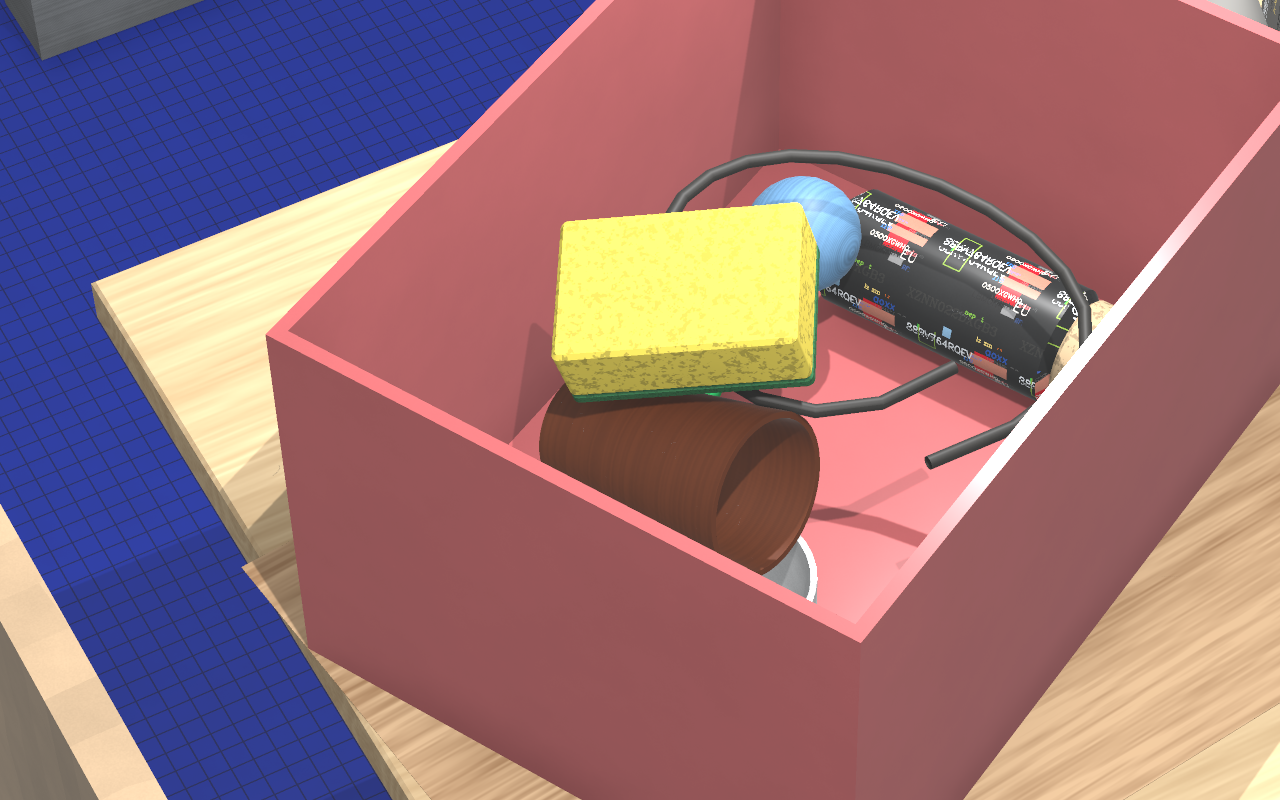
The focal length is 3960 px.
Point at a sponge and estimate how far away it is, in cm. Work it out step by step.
Pixel: (687, 303)
Endpoints: (554, 312), (817, 293)
Size in the image = sqrt((817 - 554)^2 + (312 - 293)^2) = 264 px
Actual size ≈ 11.5 cm
Distance from the camera = focal length * actual size / size in the image = 3960 * 11.5 / 264 = 172.5 cm
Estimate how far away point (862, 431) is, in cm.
193.2
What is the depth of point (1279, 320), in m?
1.899
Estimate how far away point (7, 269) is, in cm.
312.4
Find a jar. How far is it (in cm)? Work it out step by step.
Pixel: (961, 296)
Endpoints: (928, 348), (981, 238)
Size in the image = sqrt((981 - 928)^2 + (348 - 238)^2) = 122 px
Actual size ≈ 5.9 cm
Distance from the camera = focal length * actual size / size in the image = 3960 * 5.9 / 122 = 191.5 cm
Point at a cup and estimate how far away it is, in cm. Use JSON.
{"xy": [694, 467], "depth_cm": 172.1}
